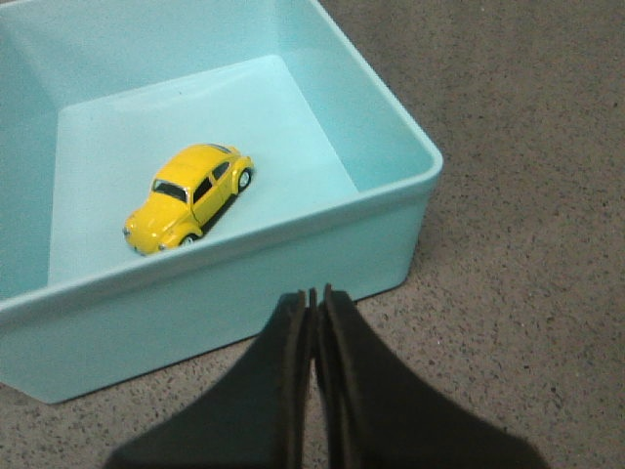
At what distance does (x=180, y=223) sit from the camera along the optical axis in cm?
31.2

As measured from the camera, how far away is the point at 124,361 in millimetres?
250

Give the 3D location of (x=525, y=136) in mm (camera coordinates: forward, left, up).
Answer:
(377, -166, 60)

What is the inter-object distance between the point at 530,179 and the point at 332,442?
303 mm

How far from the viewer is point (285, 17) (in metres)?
0.419

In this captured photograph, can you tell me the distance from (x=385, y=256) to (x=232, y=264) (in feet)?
0.281

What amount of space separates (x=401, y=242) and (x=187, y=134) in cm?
24.0

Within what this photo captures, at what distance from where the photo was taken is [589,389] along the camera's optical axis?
9.68 inches

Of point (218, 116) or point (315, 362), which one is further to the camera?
point (218, 116)

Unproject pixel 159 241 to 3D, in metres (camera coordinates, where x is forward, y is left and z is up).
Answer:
(0.308, 0.098, -0.019)

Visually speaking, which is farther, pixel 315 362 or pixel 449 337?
pixel 449 337

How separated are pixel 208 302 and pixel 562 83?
1.175 ft

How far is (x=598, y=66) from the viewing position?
16.85 inches

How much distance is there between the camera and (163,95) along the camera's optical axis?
1.500ft

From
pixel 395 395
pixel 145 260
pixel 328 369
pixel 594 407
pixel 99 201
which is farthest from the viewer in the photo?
pixel 99 201

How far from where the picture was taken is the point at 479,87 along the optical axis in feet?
1.395

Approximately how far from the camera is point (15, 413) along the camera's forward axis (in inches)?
10.43

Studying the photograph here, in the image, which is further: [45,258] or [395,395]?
[45,258]

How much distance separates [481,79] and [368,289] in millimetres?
252

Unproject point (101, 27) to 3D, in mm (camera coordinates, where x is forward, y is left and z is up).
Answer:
(419, 184, 160)

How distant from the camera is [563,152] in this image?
360 millimetres

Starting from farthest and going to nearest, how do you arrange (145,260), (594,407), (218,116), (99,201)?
(218,116) > (99,201) > (594,407) > (145,260)

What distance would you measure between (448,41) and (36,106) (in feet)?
1.258
